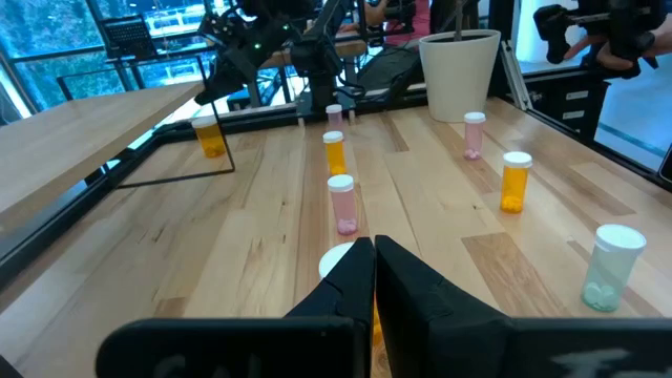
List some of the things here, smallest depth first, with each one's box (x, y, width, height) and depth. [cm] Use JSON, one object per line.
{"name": "wooden board", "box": [0, 83, 203, 149], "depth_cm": 26.3}
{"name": "orange pill bottle", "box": [500, 151, 32, 62], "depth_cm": 33.3}
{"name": "pink pill bottle", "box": [328, 174, 30, 61], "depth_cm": 33.8}
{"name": "wooden board", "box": [0, 100, 672, 278], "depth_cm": 38.2}
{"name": "pink pill bottle", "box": [464, 112, 22, 48], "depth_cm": 45.7}
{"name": "orange pill bottle", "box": [323, 131, 23, 45], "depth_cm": 45.9}
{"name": "white plant pot", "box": [420, 29, 81, 93], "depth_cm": 57.0}
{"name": "black drawer cabinet", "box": [525, 72, 85, 70], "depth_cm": 73.3}
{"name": "black chair", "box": [101, 15, 57, 44], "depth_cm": 345.0}

